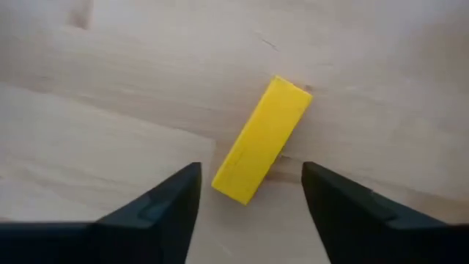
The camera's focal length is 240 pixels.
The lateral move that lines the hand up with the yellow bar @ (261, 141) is 0.3 centimeters right.
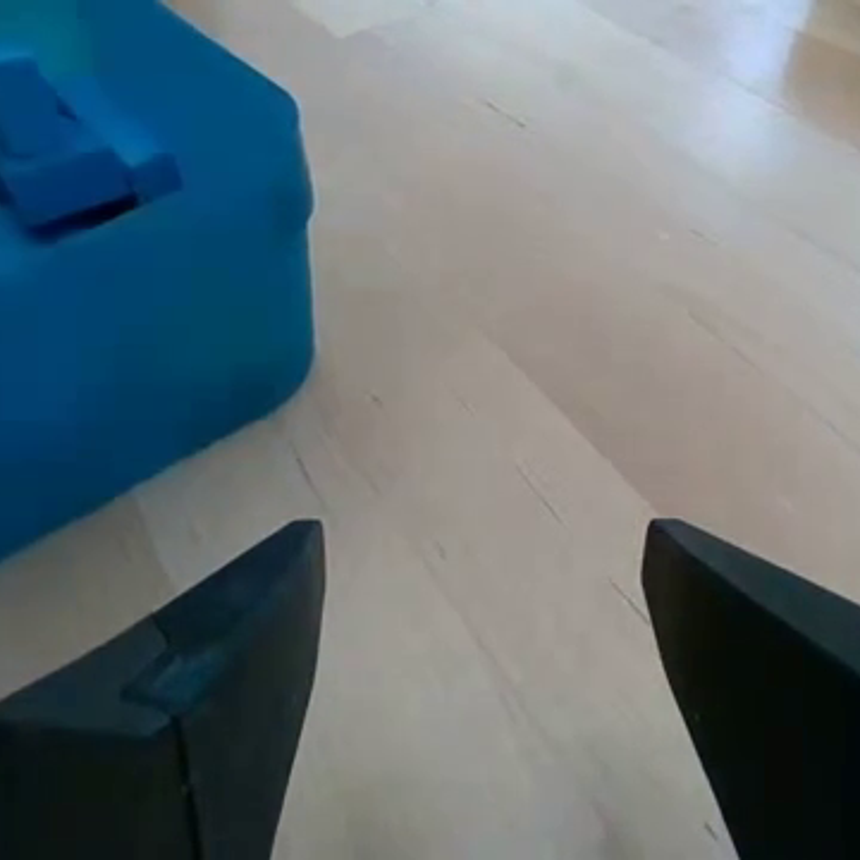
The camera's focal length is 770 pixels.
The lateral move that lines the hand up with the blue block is 11.8 centimeters left.
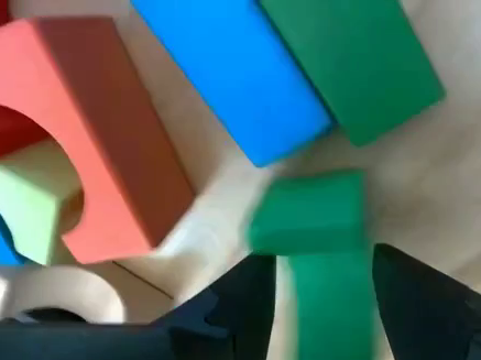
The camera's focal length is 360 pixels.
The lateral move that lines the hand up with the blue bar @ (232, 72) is 2.1 centimeters left.
